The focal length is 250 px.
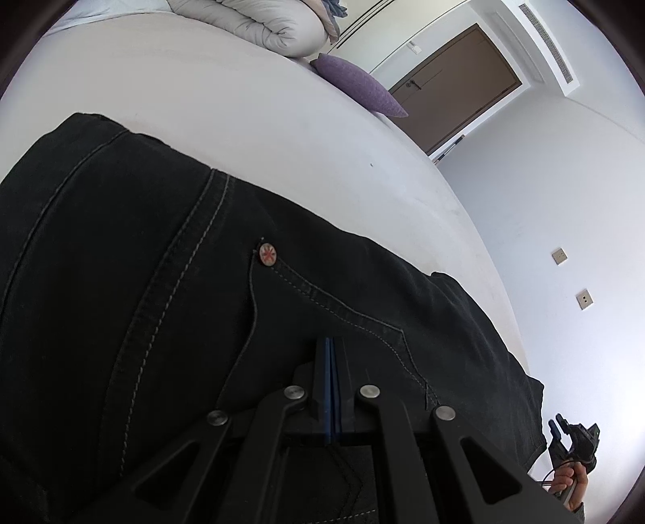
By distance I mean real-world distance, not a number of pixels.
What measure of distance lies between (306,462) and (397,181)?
42.9 cm

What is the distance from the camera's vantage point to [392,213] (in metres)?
0.297

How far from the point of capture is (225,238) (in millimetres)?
109

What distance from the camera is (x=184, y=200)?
0.098 m

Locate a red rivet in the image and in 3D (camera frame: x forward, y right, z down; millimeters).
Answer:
[268,254], at (123, -28, -13)

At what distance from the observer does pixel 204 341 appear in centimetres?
8.7

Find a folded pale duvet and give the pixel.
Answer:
(273,24)

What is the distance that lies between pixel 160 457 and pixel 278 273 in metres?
0.098

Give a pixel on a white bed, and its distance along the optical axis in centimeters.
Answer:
(242, 121), 18.9 centimeters

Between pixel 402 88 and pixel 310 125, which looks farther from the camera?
pixel 402 88

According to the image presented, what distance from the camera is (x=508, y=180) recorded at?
150.0 centimetres

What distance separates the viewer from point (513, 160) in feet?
4.924

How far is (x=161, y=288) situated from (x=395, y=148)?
0.680 m

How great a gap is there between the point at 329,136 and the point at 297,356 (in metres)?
0.307

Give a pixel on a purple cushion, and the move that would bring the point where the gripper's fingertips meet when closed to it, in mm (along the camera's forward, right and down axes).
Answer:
[359, 82], offset (570, 133, -768)

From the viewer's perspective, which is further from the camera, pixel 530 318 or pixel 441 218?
pixel 530 318

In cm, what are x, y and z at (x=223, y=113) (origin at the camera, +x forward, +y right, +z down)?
(17.7, -9.1, -15.2)

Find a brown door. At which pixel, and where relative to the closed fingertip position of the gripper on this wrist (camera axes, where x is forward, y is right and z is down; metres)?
(456, 89), offset (1.675, 1.440, -2.105)

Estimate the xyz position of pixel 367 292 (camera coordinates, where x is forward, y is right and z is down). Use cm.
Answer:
(15.6, 2.8, 0.8)

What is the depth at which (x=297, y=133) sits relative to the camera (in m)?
0.246

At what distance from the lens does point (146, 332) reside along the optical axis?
0.071m
